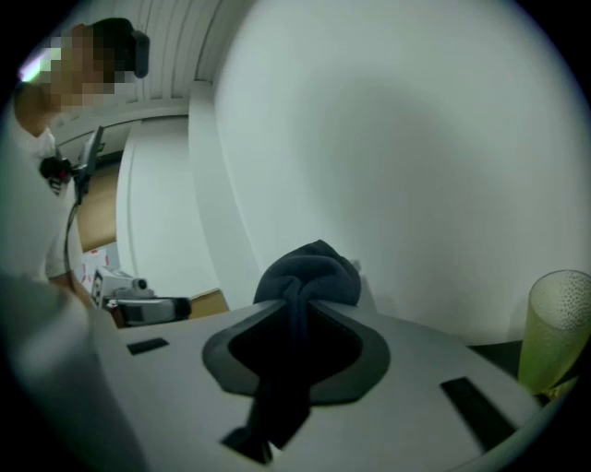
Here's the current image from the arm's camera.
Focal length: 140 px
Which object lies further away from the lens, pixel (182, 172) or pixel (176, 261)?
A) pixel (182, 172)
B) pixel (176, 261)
A
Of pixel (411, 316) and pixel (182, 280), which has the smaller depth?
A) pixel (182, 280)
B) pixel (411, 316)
B
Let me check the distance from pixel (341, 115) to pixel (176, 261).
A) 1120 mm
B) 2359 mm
A
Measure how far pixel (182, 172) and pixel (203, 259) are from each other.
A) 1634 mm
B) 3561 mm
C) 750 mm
C
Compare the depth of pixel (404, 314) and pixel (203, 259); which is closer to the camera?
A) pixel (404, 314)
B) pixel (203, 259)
A
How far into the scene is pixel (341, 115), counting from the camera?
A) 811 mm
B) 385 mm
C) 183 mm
C
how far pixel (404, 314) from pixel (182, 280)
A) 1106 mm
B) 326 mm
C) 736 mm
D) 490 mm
A
